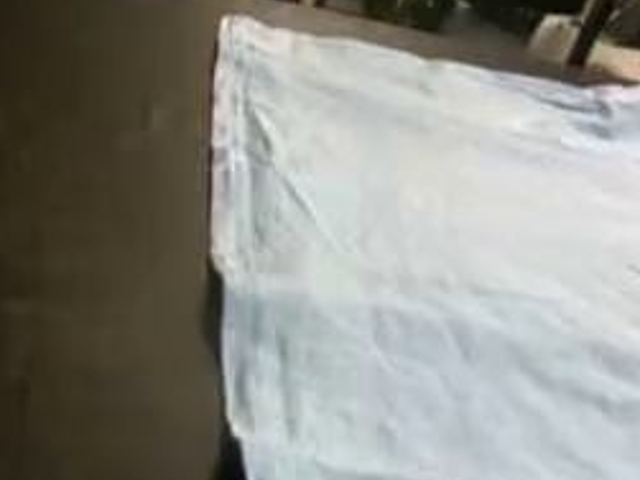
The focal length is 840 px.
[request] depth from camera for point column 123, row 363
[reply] 270 mm
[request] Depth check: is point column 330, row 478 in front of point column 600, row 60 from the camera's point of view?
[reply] yes
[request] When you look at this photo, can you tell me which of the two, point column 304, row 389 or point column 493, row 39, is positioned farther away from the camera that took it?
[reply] point column 493, row 39
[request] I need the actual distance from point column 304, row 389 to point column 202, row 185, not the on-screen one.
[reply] 135 mm
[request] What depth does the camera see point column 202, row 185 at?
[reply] 383 mm
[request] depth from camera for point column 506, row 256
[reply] 407 mm
